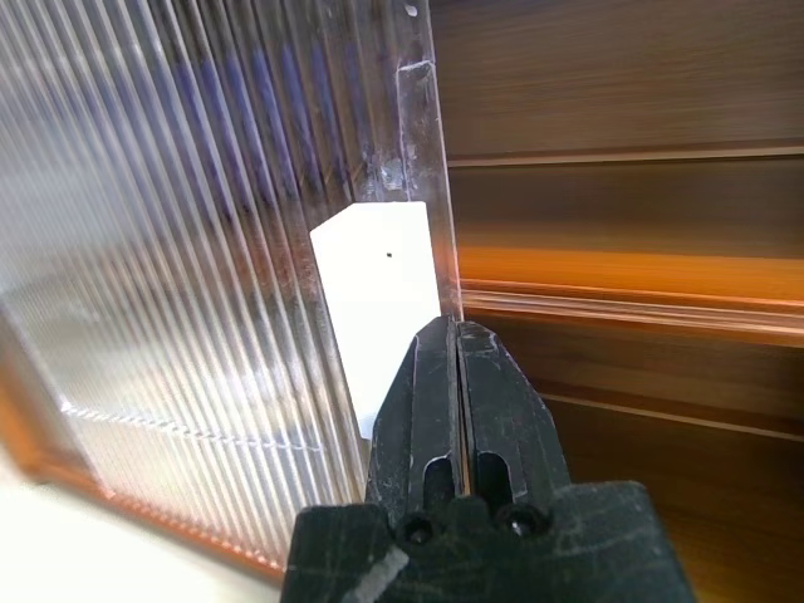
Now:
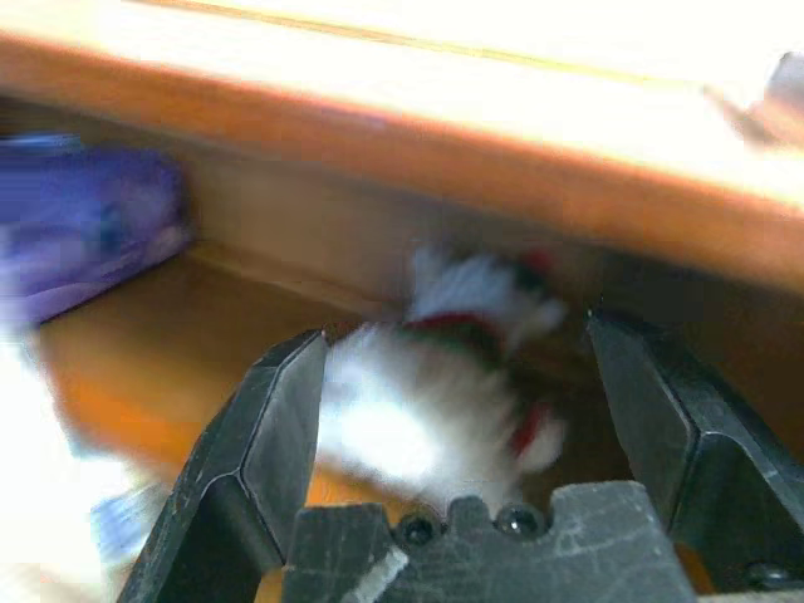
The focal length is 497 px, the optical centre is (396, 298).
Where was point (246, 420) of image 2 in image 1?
on the gripper
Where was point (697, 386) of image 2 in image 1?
on the gripper
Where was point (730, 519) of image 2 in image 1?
on the gripper
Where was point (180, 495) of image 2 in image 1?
on the gripper
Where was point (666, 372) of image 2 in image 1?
on the gripper
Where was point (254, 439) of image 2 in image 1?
on the gripper
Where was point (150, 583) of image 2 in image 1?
on the gripper
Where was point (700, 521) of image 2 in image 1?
on the gripper
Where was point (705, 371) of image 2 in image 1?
on the gripper
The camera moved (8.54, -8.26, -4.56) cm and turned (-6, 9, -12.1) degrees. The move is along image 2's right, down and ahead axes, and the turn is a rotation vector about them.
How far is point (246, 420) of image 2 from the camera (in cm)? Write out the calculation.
Match in image 1: it moves with the camera, so can't triangulate
Depth ≈ 7.8 cm
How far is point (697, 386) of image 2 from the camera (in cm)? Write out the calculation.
Match in image 1: it moves with the camera, so can't triangulate
Depth ≈ 7.7 cm
